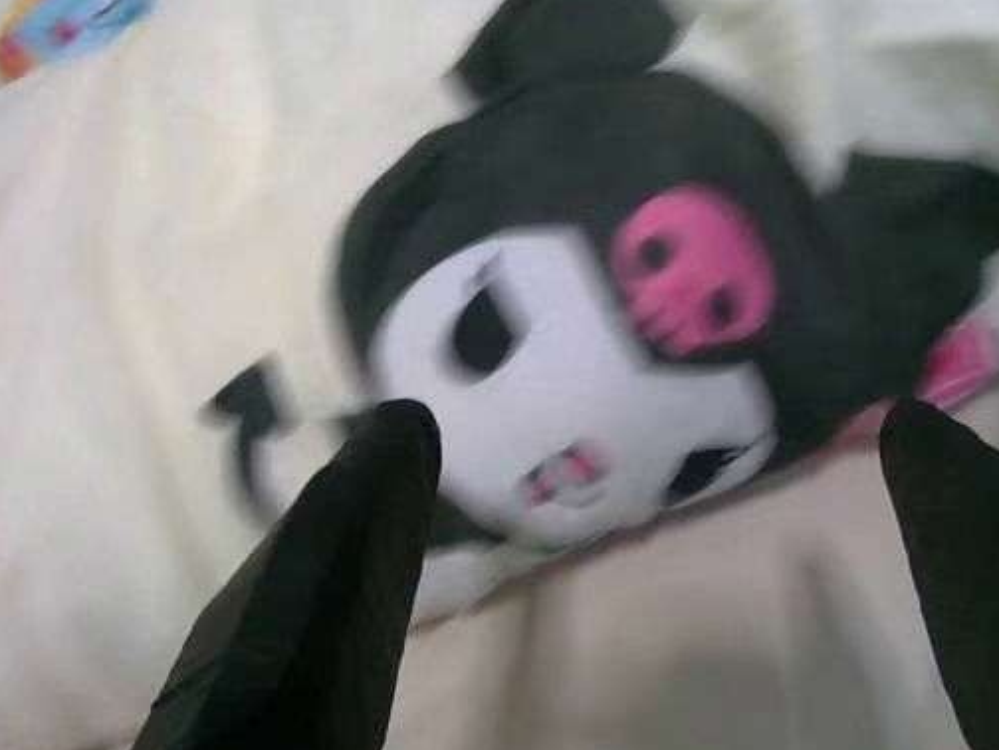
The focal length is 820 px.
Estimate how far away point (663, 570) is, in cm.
23.1
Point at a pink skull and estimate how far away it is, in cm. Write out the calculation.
Location: (694, 270)
Edge pixels: (662, 196), (724, 342)
Span in pixels = √((724 − 662)² + (342 − 196)²) = 159 px
Physical span ≈ 3.7 cm
Distance = focal length × physical span ÷ span in pixels = 820 × 3.7 ÷ 159 = 19.1 cm
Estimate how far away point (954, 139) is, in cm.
19.2
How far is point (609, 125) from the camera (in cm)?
20.2
